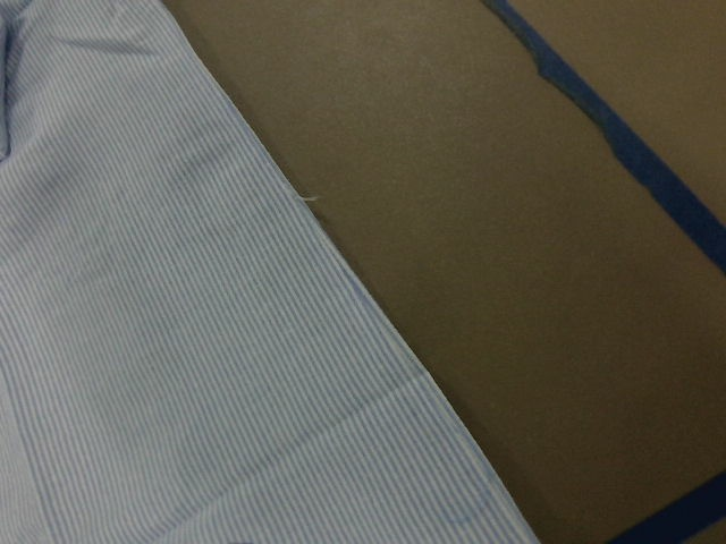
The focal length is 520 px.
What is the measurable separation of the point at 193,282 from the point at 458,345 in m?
0.113

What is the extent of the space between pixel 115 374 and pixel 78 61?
0.158 meters

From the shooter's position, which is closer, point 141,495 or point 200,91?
point 141,495

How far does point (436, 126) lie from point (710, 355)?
0.396 ft

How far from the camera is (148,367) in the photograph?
213 mm

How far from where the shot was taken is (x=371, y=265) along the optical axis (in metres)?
0.199

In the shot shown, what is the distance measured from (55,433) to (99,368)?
32 mm

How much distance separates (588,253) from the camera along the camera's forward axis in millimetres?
177

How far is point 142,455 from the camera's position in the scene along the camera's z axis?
20.5 cm

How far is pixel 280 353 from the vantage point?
0.202 meters

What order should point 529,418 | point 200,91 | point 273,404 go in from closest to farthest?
point 529,418
point 273,404
point 200,91

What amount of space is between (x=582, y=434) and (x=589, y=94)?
117 mm

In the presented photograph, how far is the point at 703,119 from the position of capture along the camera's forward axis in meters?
0.174

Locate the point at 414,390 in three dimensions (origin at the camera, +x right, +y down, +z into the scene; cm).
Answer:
(1.8, 4.2, 18.4)

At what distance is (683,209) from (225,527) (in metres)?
0.193

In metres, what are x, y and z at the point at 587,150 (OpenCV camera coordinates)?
(0.078, -0.042, 0.184)

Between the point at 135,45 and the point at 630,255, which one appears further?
the point at 135,45

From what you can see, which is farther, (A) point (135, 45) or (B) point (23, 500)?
(A) point (135, 45)

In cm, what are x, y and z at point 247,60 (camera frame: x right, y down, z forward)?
(-5.2, -9.4, 23.4)

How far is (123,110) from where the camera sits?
247mm

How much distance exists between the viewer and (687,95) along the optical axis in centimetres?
17.7

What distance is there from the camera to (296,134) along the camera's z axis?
8.63 inches

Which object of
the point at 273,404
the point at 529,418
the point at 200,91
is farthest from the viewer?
the point at 200,91
